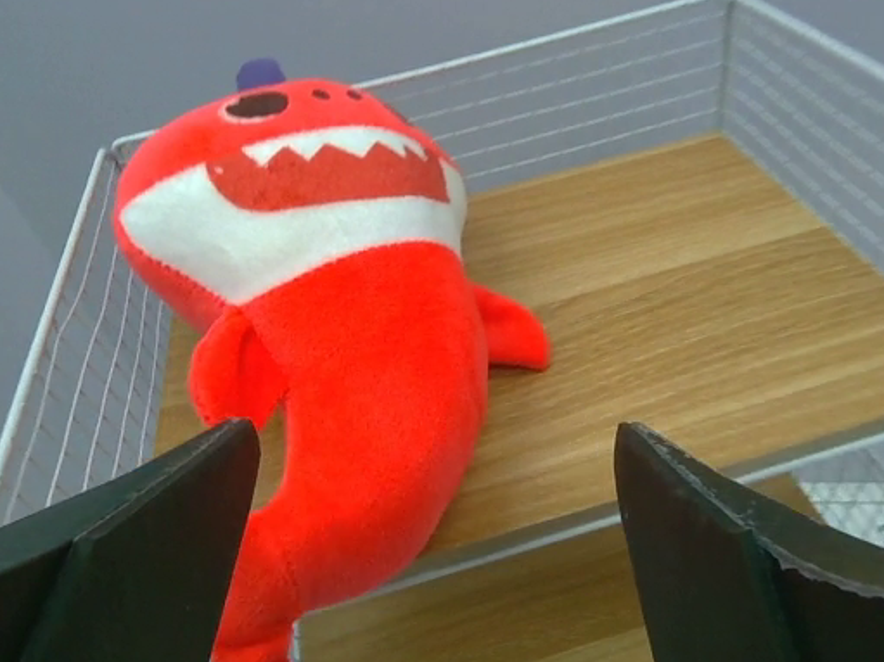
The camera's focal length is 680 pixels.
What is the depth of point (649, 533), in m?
0.121
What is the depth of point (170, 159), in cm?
21.9
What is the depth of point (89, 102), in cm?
46.6
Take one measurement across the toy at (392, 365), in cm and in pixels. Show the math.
Physical size ≈ 12.3 cm
Opposite edges: (197, 410), (543, 331)
Size in the image = √((543 - 197)² + (410 - 331)²) = 355 px
